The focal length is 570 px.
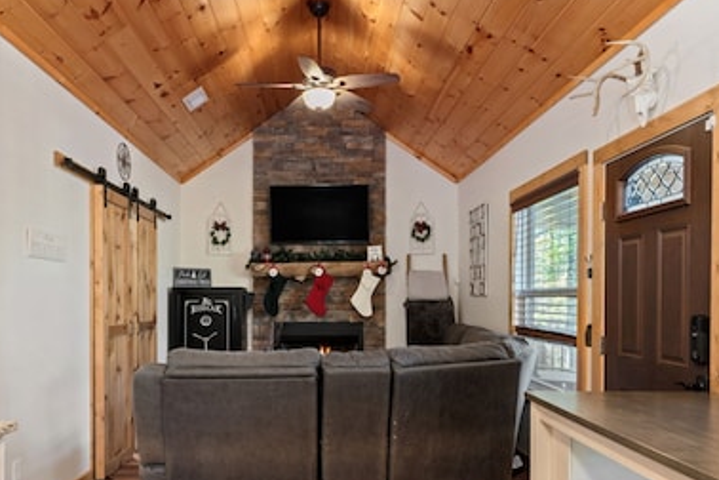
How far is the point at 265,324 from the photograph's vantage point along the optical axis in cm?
619

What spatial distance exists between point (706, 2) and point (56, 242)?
330cm

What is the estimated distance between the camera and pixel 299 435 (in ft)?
9.35

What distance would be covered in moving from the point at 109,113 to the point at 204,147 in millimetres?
1965

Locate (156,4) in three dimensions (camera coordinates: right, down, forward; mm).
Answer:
(-1151, -1308, 3306)

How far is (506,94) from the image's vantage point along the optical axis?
4175 millimetres

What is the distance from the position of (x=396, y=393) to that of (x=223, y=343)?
3.40 metres

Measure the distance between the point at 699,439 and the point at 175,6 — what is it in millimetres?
3341

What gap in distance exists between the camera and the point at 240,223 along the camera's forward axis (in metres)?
6.40

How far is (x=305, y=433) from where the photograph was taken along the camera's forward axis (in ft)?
9.37

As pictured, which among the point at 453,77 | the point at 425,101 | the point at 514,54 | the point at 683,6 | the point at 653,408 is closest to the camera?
the point at 653,408

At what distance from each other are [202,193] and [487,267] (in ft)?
10.6

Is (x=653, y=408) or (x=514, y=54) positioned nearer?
(x=653, y=408)

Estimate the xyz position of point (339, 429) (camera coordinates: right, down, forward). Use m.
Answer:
(-0.11, 0.99, 2.88)

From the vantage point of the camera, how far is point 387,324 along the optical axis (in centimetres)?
632

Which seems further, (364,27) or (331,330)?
(331,330)

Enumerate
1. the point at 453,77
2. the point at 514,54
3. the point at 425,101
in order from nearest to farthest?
the point at 514,54, the point at 453,77, the point at 425,101

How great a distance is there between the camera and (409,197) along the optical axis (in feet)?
21.6

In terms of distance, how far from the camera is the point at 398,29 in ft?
13.8

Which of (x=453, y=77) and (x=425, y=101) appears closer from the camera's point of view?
(x=453, y=77)

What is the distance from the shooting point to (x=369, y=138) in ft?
21.7

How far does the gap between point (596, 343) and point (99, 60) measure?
330cm

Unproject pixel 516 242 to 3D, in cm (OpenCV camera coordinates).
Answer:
(126, 4, 476)
